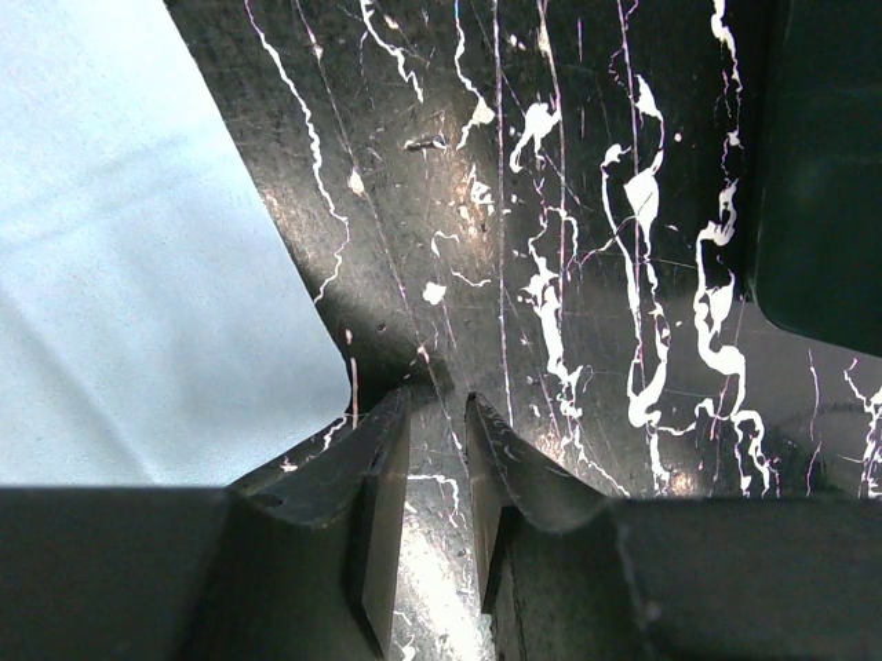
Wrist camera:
TCP lateral offset to the pale blue cleaning cloth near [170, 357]: 0.060 metres to the left
